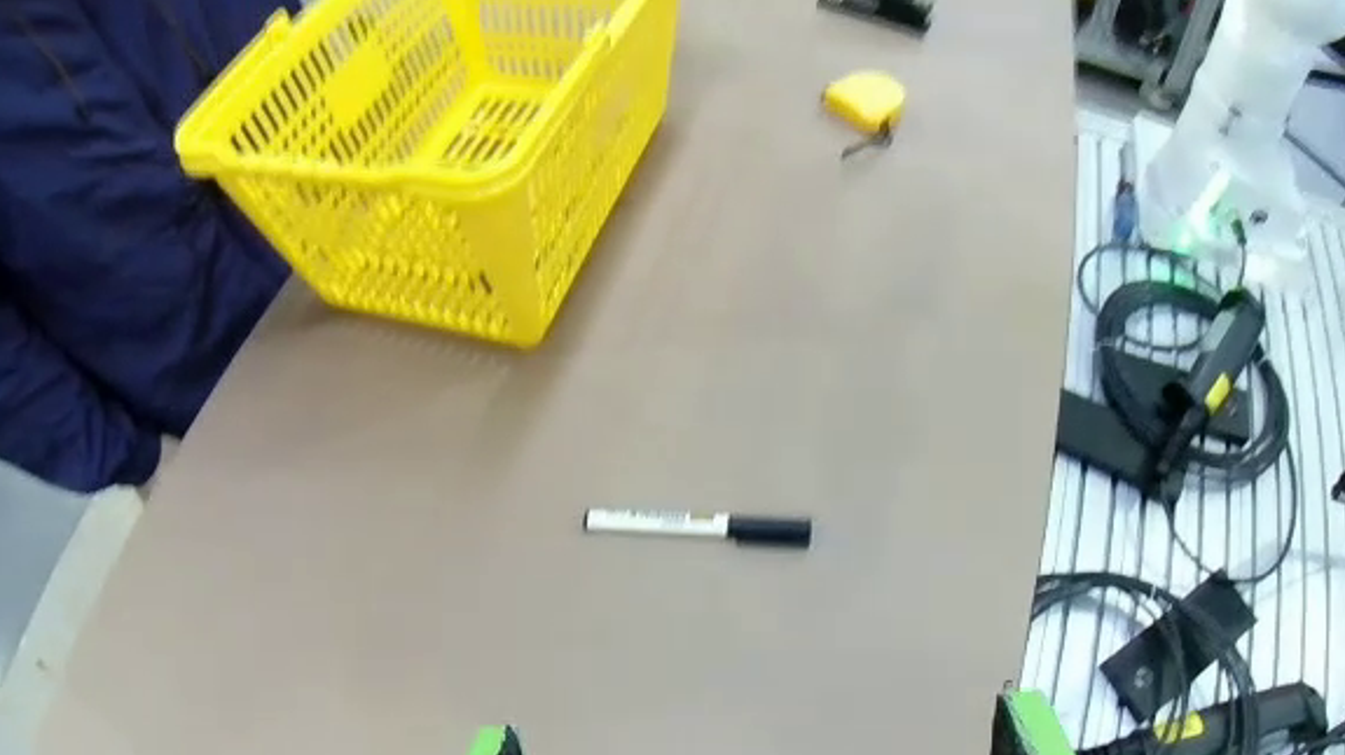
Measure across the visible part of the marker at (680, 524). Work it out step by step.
Actual size ~ 13.6 cm
Opposite edges: (585, 519), (809, 533)
Size in the image = sqrt((809 - 585)**2 + (533 - 519)**2) = 224 px
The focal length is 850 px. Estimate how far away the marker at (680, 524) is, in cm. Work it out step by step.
Distance from the camera = focal length * actual size / size in the image = 850 * 13.6 / 224 = 51.6 cm
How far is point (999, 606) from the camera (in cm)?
48.1
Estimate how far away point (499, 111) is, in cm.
70.9
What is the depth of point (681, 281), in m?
0.61
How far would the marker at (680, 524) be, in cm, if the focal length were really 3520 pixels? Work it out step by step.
Distance from the camera = focal length * actual size / size in the image = 3520 * 13.6 / 224 = 213.7 cm
